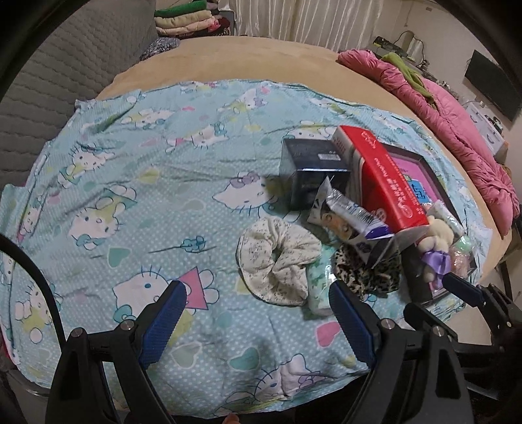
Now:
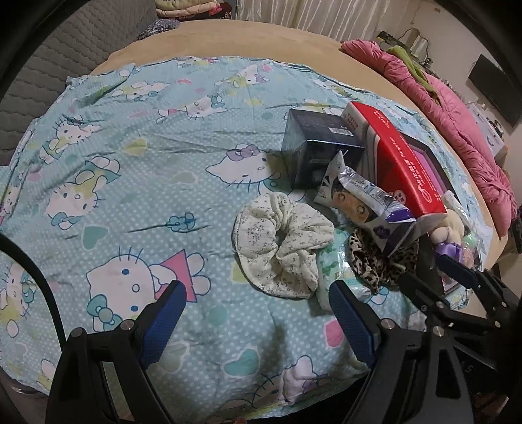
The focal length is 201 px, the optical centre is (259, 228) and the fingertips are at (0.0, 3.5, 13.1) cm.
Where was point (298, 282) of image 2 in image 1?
[291, 292]
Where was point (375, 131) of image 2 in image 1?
[360, 154]
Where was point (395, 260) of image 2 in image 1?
[380, 271]
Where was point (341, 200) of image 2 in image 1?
[328, 221]
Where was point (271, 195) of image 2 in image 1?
[269, 219]
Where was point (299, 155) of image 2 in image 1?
[293, 181]
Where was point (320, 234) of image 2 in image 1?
[309, 251]
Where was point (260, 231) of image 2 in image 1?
[258, 250]
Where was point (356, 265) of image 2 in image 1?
[340, 276]
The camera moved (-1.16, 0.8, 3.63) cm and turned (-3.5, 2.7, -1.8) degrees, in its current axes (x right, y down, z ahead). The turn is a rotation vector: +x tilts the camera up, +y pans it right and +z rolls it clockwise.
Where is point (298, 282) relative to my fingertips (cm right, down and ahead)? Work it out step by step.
In image 1: (291, 292)
Lens distortion: small
Corrected for the turn = (291, 292) rotated by (3.5, -2.7, 1.8) degrees = (279, 279)
Shift in x = 279 − 298 = -19 px
Pixels from centre = 279 − 259 = 20 px
Depth = (focal length × move right − pixels from centre × move ahead) / shift = (201 × (-1.16) − 20 × 3.63) / (-19) = (-233.16 − 72.6) / (-19) = -305.76 / (-19) = 16.1 cm
Right of the camera ≈ 3.3 cm
Down from the camera ≈ 4.5 cm
Offset = (right, down, depth) − fingertips = (3.3, 4.5, 16.1) − (0.0, 3.5, 13.1) = (3.3, 1.0, 3.0) cm
Between the fingers? no
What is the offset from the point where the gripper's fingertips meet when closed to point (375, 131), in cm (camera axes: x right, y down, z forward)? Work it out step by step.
In image 1: (360, 154)
Lens distortion: too large to triangulate
Estimated depth ≈ 17.9 cm
Right of the camera ≈ 13.1 cm
Down from the camera ≈ -10.9 cm
Offset = (right, down, depth) − fingertips = (13.1, -10.9, 17.9) − (0.0, 3.5, 13.1) = (13.1, -14.4, 4.8) cm
Between the fingers? no
